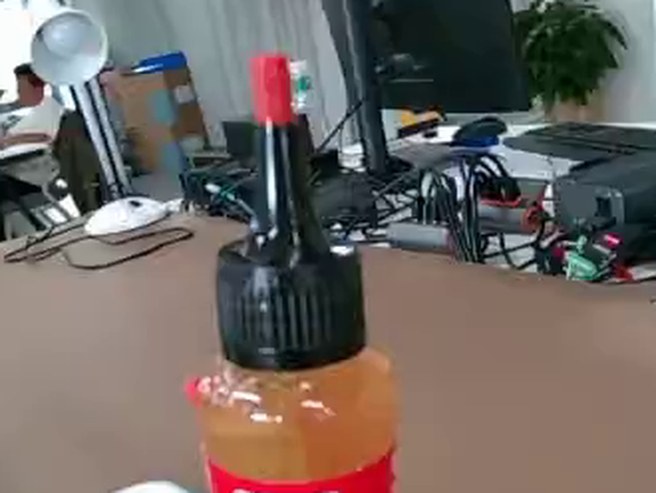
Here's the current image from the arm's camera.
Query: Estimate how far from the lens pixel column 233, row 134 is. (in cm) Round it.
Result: 145
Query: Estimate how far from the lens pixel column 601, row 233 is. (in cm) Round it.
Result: 69
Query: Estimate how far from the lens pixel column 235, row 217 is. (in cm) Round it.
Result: 117
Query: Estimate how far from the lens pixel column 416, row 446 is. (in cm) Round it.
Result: 44
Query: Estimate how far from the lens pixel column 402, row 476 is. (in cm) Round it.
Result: 42
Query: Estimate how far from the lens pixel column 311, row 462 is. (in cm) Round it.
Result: 11
